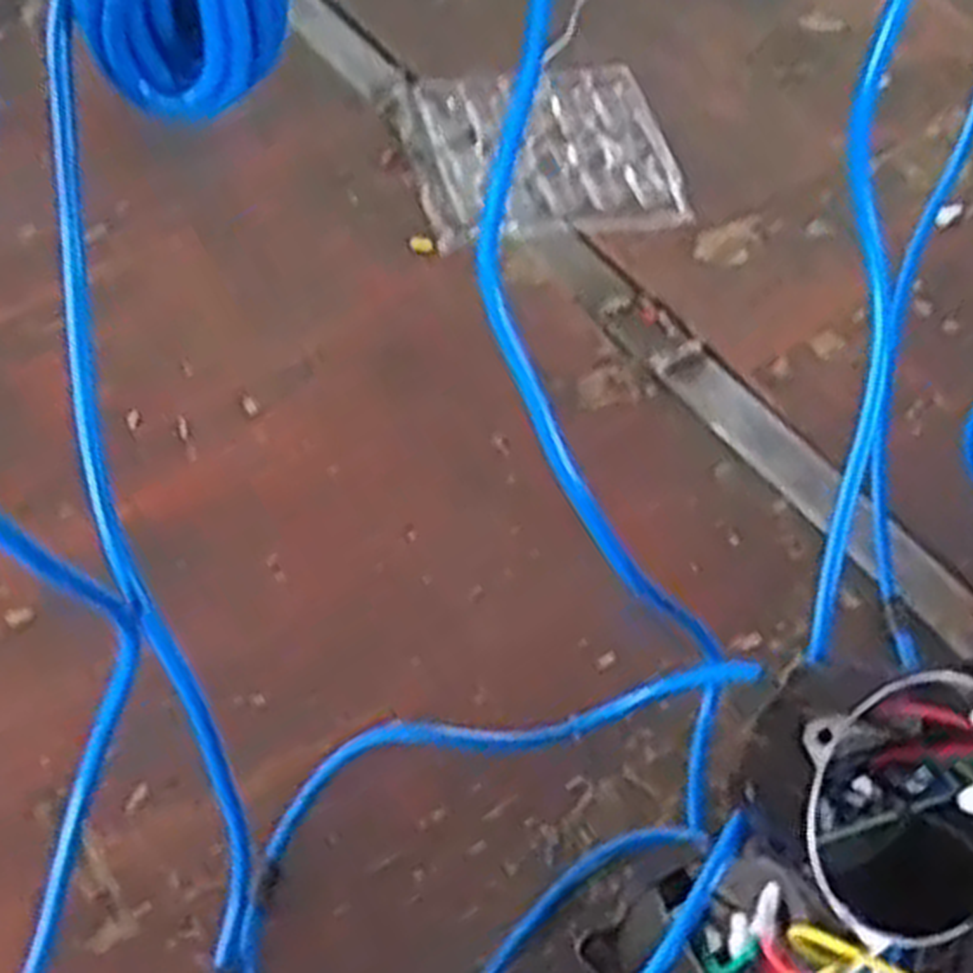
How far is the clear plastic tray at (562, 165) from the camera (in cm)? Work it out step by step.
Edges: (410, 168), (666, 141)
Real span ≈ 17.7 cm
Span in pixels = √((666 - 410)² + (168 - 141)²) = 257 px
Focal length ≈ 1340 px
Depth = focal length · real span / span in pixels = 1340 · 17.7 / 257 = 92.3 cm
